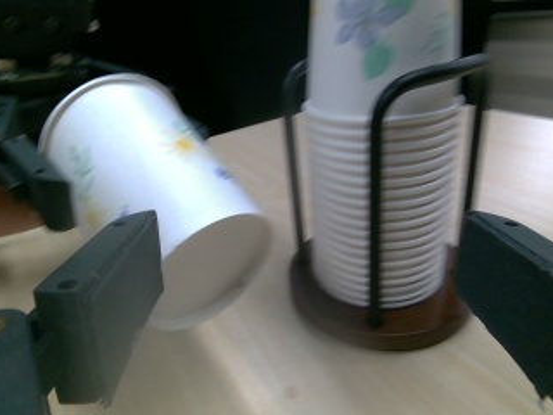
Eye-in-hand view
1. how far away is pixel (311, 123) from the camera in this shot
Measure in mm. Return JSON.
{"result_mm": 178}
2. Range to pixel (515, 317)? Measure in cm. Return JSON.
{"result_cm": 6.9}
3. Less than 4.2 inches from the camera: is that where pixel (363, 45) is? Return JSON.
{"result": false}
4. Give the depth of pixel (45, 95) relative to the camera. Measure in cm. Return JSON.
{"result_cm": 19.5}
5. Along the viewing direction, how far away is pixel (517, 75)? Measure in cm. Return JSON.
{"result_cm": 147.3}
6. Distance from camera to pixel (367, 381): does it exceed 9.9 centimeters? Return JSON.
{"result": true}
